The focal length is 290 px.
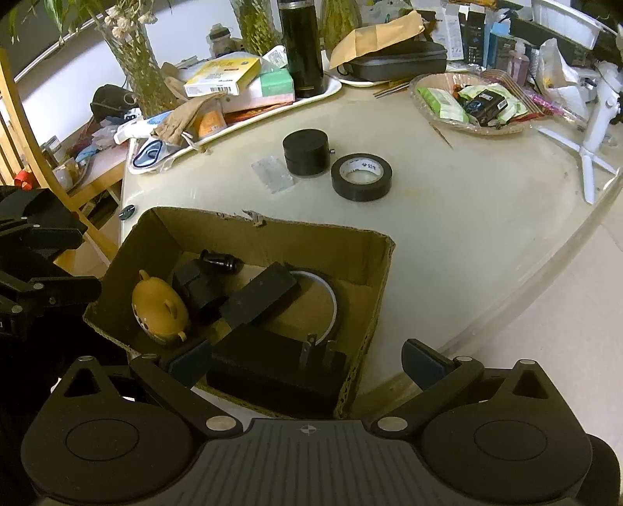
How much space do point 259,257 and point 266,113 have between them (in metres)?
0.304

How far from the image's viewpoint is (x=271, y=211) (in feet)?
1.095

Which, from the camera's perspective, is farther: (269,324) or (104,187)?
(104,187)

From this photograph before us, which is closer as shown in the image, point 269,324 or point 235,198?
point 269,324

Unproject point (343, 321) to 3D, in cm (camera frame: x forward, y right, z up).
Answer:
(24.1, 3.0, -4.3)

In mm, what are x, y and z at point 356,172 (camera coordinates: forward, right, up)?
(351, 62, 123)

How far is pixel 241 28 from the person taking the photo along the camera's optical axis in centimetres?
44.2

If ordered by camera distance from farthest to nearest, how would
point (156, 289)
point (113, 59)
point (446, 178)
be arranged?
point (113, 59) > point (446, 178) > point (156, 289)

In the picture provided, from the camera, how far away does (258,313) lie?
0.755 feet

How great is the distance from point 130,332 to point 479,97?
583 mm

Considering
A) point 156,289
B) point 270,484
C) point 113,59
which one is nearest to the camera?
point 270,484

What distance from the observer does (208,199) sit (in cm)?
36.5

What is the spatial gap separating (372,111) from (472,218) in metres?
0.271

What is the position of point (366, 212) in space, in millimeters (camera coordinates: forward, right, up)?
(312, 64, 63)

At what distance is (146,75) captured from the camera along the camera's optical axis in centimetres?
42.5

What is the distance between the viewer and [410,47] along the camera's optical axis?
16.42 inches

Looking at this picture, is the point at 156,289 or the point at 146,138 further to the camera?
the point at 146,138

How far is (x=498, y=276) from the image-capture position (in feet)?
0.808

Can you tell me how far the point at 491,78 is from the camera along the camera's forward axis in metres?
0.412

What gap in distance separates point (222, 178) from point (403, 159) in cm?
25.2

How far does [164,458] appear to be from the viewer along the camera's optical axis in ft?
0.130

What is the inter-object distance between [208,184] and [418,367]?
1.204ft

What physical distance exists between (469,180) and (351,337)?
0.843ft
